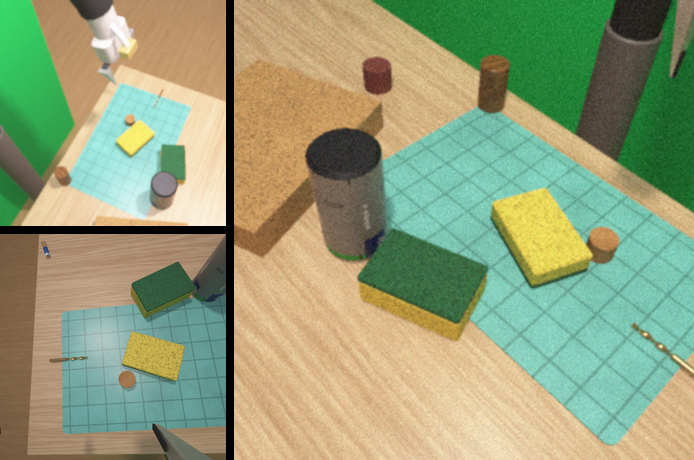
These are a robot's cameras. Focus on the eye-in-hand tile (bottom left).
To aim the arm at the drill bit, jog it 5.9 centimeters left and 2.4 centimeters up.
From the hand's current position, the battery is to the left.
Viewed through the wrist-mounted camera, the battery is displaced vertically from the gripper's boresight by 27.9 centimeters up.
Distance from the claw tips to the sponge at (153, 356) is estimated at 20.8 centimeters.
To reach the cylinder at (126, 379), the hand has to go right.
